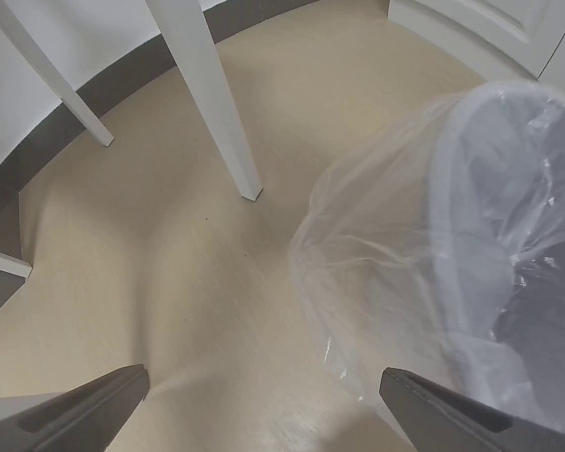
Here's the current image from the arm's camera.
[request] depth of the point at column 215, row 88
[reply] That's 0.206 m.
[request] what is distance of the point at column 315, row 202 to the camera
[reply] The point at column 315, row 202 sits about 0.365 m away.
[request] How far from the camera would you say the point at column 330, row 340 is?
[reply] That's 0.294 m.
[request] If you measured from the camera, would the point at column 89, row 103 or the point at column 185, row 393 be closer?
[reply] The point at column 185, row 393 is the nearer one.
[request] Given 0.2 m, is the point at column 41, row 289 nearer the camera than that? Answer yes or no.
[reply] No.
